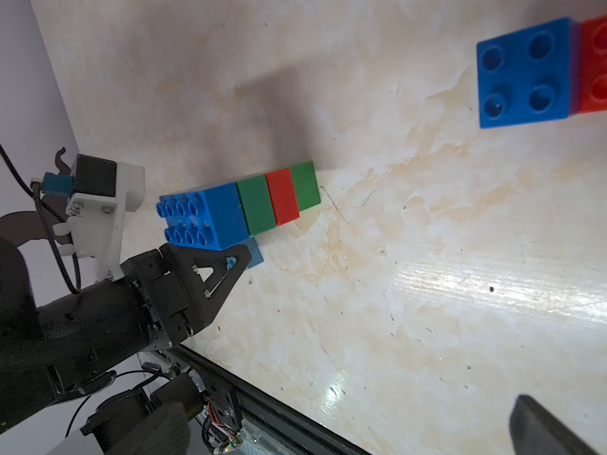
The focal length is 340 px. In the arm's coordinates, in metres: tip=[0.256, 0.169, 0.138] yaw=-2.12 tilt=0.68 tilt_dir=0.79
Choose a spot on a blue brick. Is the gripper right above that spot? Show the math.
Blue brick: pixel (526, 61)
Spot straight below the gripper: (493, 265)
Error right in the picture ≈ 0.013 m
Error up in the picture ≈ 0.094 m
Picture right, in the arm's axes = (cos(yaw), sin(yaw)) = (cos(-2.12), sin(-2.12)) = (-0.522, -0.853)
Picture up, in the arm's axes = (-sin(yaw), cos(yaw)) = (0.853, -0.522)
Move = error right × picture right + error up × picture up = 0.013 × (-0.522, -0.853) + 0.094 × (0.853, -0.522) = (0.073, -0.060) m
Goal = tip + move = (0.256, 0.169) + (0.073, -0.060) = (0.329, 0.109) m
Length of the move = √(0.073² + (-0.060)²) = 0.094 m
Lined up (within 0.02 m)? 0.094 ≥ 0.02, so no
